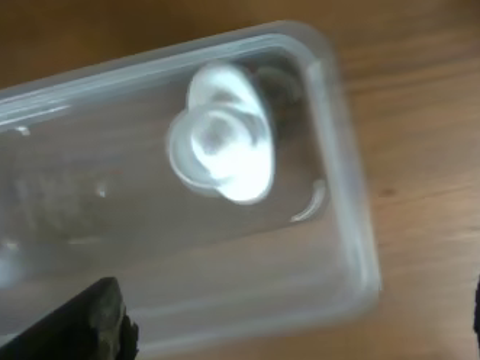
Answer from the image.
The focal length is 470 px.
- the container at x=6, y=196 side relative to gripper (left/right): left
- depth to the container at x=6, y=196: 12.6 inches
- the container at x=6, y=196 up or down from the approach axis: down
